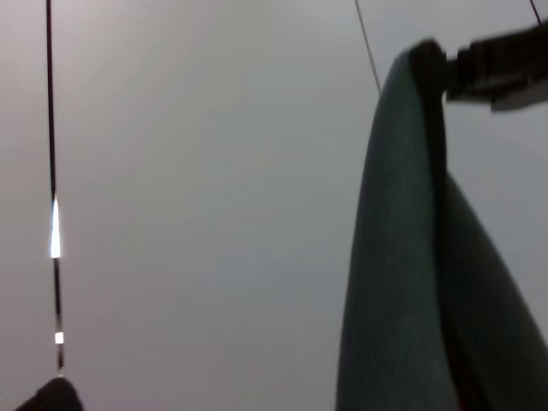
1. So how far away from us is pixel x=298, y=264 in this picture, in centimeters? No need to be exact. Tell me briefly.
The camera is separated from pixel x=298, y=264 by 48 centimeters.
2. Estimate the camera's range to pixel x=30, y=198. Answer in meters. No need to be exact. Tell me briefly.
The estimated depth of pixel x=30, y=198 from the camera is 0.43 meters.
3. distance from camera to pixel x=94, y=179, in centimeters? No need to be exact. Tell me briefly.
Relative to the camera, pixel x=94, y=179 sits at a depth of 45 centimeters.
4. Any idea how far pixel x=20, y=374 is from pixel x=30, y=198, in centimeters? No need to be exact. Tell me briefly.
Pixel x=20, y=374 and pixel x=30, y=198 are 14 centimeters apart.
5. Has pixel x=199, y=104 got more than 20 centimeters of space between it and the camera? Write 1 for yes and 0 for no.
1
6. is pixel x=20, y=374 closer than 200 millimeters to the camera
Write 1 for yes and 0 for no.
0
